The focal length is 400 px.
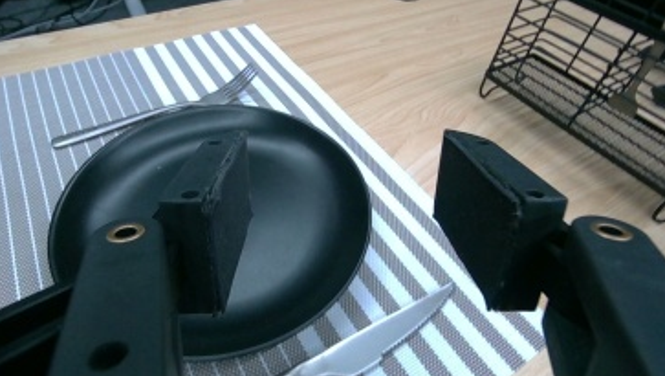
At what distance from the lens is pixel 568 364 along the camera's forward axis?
0.07 metres

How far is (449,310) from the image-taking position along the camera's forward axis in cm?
26.7

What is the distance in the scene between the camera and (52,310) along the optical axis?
0.217ft

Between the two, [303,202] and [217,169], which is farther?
[303,202]

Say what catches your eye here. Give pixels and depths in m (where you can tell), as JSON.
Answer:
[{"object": "black wire basket", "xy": [609, 74]}, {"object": "black plate", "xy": [299, 195], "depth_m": 0.313}, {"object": "knife", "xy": [363, 345], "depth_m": 0.242}, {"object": "fork", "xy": [160, 109]}]

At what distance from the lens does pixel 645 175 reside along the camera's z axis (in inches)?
13.16

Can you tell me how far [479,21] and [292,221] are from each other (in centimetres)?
43.7

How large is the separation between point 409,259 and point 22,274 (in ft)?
0.86

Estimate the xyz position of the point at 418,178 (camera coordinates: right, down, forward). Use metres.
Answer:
(0.074, -0.008, 0.346)

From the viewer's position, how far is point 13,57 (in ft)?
1.34

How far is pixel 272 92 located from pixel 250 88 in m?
0.02

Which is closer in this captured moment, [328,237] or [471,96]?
[328,237]

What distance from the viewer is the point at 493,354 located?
0.821ft

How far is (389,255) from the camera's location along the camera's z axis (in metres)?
0.29

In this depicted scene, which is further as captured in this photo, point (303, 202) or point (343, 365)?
point (303, 202)

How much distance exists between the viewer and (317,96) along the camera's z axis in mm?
408

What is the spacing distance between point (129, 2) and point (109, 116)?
177.3cm

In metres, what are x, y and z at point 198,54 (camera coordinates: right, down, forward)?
(-0.152, -0.152, 0.441)
